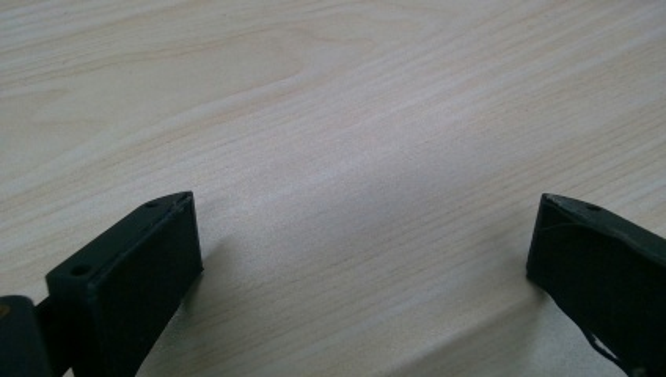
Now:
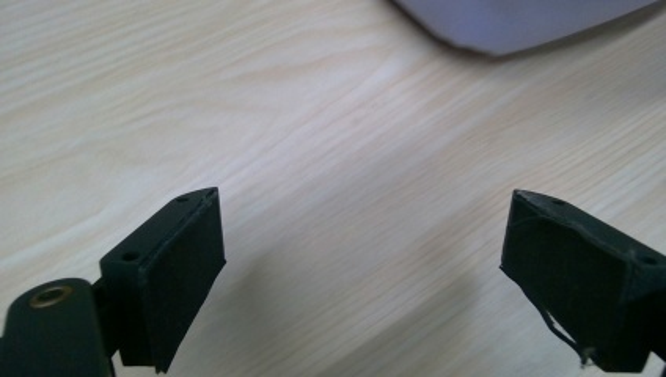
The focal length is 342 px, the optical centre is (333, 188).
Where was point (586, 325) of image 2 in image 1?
on the gripper
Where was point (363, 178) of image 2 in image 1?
[539, 73]
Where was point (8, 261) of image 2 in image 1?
[213, 104]
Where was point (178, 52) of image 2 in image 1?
out of view
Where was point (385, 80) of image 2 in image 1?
[552, 0]
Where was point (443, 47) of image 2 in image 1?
out of view
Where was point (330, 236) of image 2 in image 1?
[512, 116]
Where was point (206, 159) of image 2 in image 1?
[387, 45]
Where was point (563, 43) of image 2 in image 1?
out of view
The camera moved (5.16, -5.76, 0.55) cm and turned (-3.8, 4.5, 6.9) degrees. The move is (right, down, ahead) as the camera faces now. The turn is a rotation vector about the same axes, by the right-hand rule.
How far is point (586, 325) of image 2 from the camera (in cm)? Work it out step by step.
Same point in image 1: it moves with the camera, so can't triangulate
Estimated depth ≈ 6.9 cm
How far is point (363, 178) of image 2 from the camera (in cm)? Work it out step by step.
Same point in image 1: (539, 73)
Lens distortion: small
Without the rotation = (539, 73) rotated by (3.8, -4.5, -6.9) degrees = (493, 30)
Parallax in y = 30 − 178 = -148 px
Pixels from centre = 30 − 188 = -158 px
Depth = (focal length × move down − pixels from centre × move ahead) / parallax = (342 × (-5.76) − (-158) × 0.55) / (-148) = (-1969.92 − (-86.9)) / (-148) = -1883.02 / (-148) = 12.7 cm
